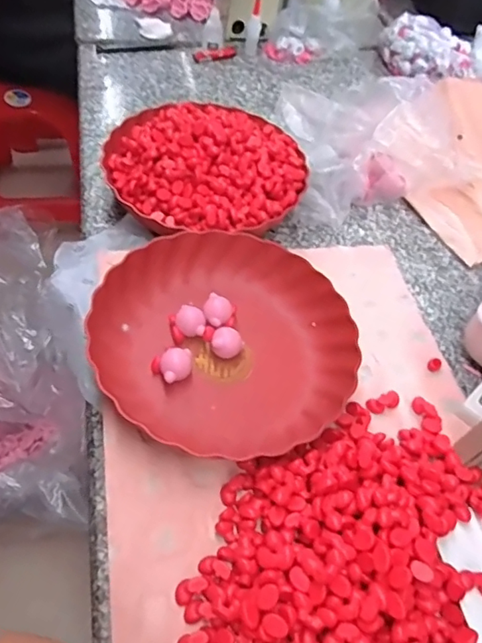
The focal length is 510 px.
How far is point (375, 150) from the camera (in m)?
0.576
